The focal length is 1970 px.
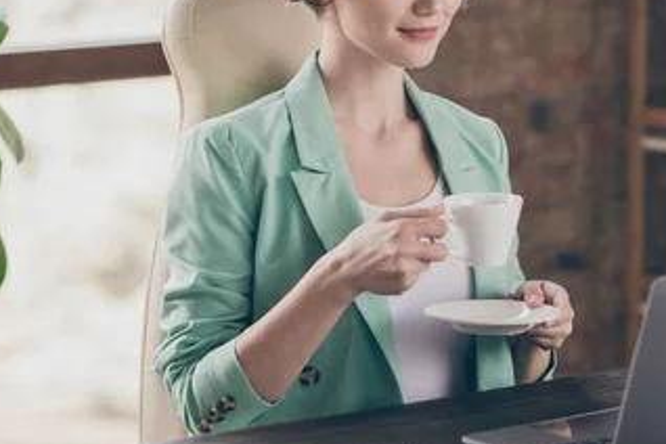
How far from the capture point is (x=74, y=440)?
11.9 feet

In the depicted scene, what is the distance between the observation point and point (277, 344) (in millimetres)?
1990

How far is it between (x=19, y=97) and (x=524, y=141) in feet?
3.31

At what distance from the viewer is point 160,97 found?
3602mm

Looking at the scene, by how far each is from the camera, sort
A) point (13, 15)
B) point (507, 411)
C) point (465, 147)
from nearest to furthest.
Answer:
point (507, 411), point (465, 147), point (13, 15)

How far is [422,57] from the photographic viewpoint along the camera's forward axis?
6.96 feet

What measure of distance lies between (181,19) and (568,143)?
163 centimetres

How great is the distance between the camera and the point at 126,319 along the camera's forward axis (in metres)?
3.64

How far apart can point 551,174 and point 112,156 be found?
89cm

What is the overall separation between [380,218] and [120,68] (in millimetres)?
1644

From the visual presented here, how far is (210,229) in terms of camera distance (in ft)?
7.03

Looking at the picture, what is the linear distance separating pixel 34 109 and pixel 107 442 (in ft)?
2.12

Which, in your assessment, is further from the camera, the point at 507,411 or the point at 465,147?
the point at 465,147

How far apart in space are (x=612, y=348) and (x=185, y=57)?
1.84m

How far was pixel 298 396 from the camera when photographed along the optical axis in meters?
2.12

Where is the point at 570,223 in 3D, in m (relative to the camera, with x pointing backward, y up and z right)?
(-3.94, 0.00, 0.48)

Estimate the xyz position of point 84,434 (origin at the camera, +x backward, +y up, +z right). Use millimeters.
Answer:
(-3626, -388, -453)

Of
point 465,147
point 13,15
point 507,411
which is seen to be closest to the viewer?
point 507,411

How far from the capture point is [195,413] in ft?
6.78

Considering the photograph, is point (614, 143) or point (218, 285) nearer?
point (218, 285)

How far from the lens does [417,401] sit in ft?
6.89

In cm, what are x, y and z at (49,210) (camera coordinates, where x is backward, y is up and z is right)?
(-351, 2, -50)

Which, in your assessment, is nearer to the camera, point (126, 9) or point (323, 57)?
point (323, 57)
